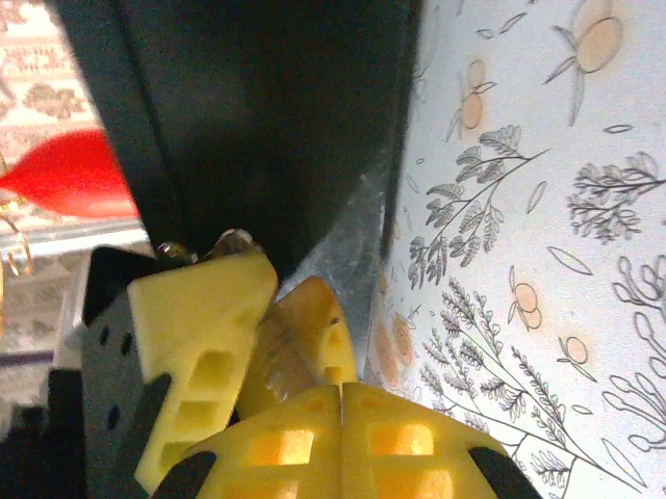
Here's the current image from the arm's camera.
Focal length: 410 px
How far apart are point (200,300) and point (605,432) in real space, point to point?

4.1 in

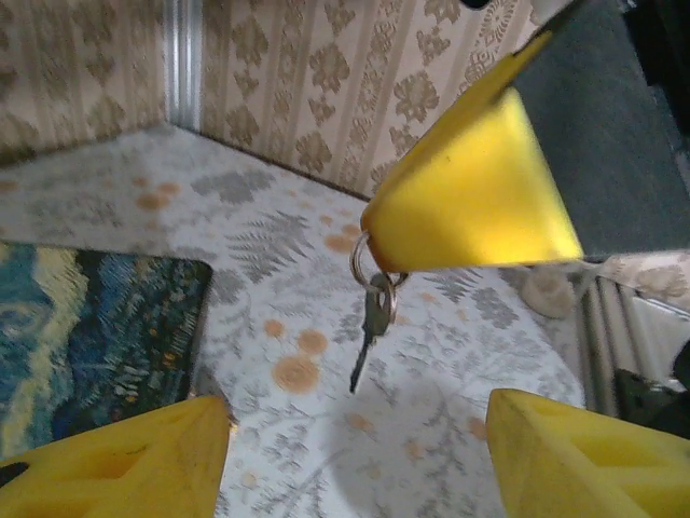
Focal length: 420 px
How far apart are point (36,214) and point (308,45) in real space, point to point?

17.0 in

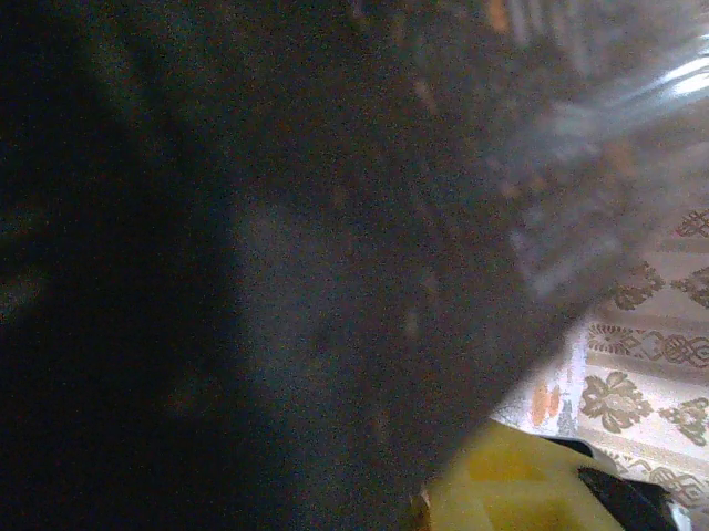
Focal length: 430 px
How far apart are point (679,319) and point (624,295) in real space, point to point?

2.3 in

